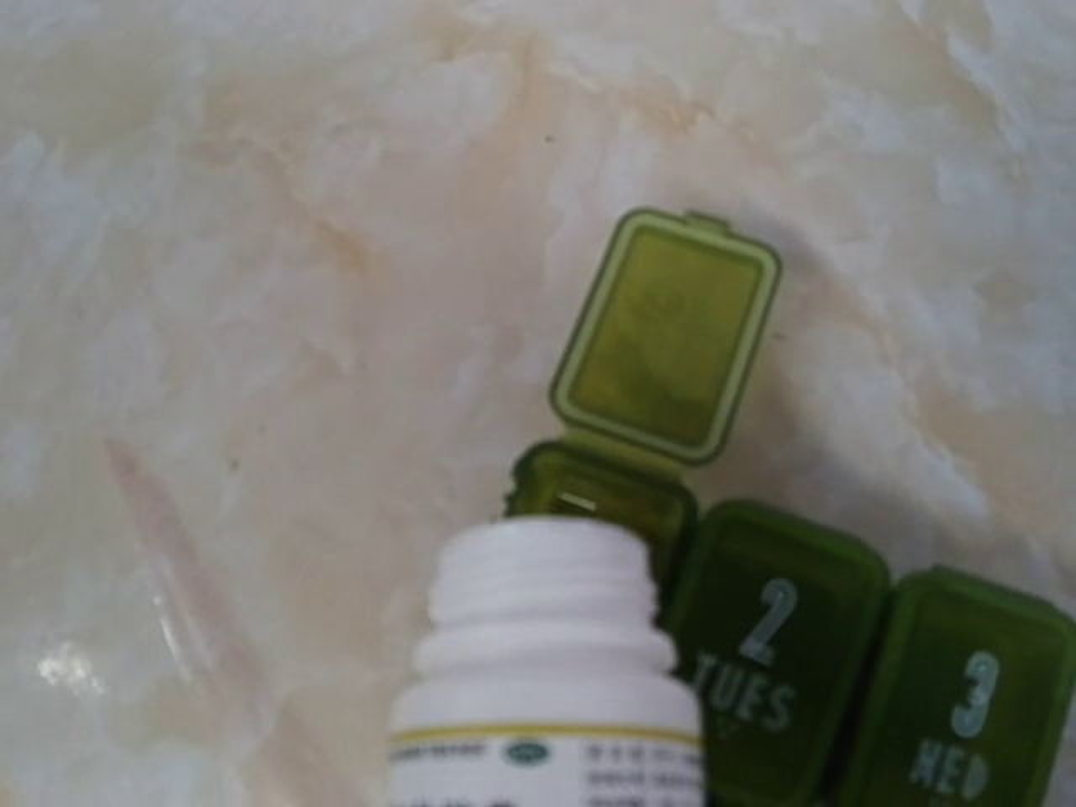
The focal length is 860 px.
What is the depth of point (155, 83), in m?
0.20
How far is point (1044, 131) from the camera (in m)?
0.16
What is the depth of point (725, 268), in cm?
14.0
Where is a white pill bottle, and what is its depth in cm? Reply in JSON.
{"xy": [547, 705], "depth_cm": 7.5}
